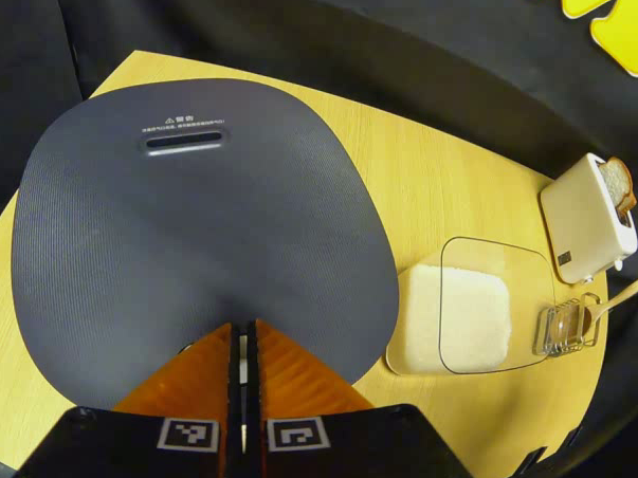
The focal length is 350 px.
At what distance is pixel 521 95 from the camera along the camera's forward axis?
43.3 centimetres

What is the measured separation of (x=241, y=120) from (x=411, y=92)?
0.43 metres

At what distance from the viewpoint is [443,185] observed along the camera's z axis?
479 mm

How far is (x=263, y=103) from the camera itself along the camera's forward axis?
0.17m

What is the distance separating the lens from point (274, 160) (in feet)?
0.55

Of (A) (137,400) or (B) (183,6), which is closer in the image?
(A) (137,400)

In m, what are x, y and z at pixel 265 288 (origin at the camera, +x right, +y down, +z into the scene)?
(-0.024, 0.026, 0.151)

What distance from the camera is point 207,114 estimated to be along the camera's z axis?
0.16 metres

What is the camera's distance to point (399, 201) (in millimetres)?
437

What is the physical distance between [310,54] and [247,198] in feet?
1.38

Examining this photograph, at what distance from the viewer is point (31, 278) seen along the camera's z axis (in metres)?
0.11

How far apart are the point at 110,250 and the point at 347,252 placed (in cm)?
11.2

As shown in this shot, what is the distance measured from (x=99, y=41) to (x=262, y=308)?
27.51 inches

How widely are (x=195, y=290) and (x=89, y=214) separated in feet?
0.21

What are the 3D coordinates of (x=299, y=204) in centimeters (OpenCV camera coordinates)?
(-0.9, -1.9, 16.6)

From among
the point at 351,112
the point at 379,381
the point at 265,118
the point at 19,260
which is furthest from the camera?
the point at 351,112

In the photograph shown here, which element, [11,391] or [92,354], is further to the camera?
[11,391]

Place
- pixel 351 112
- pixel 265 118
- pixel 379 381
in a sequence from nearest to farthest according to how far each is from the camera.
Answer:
pixel 265 118, pixel 379 381, pixel 351 112

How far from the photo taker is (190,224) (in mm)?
145

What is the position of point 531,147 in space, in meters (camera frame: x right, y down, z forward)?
(0.428, -0.173, 0.545)

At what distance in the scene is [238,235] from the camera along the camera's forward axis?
0.497ft

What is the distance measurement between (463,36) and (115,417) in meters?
0.54
